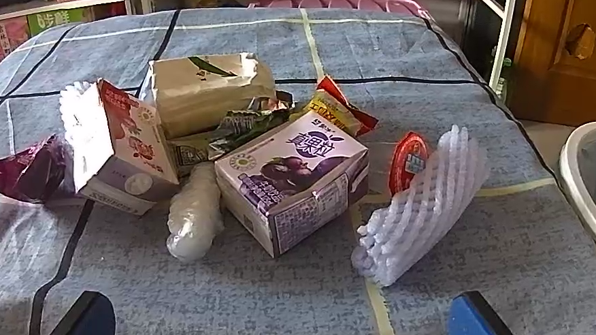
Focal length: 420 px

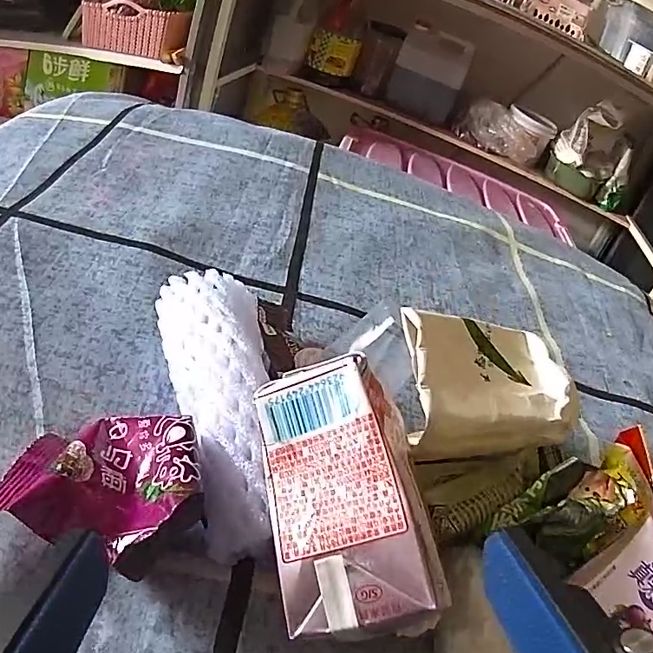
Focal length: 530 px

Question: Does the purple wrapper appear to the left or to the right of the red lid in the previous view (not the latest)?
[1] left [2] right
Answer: 1

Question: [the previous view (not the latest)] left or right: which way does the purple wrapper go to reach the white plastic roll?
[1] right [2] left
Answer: 1

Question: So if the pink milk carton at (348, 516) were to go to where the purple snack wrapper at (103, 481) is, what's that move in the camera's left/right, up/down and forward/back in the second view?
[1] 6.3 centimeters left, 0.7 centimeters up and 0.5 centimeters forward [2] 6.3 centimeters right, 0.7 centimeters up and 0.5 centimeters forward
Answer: 1

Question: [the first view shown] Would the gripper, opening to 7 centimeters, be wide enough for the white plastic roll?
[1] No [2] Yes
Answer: 2

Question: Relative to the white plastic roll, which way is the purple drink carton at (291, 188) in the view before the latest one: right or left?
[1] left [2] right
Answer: 2

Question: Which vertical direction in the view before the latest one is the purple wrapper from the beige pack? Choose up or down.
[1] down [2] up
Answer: 1

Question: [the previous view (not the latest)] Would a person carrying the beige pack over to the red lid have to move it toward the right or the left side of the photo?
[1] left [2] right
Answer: 2

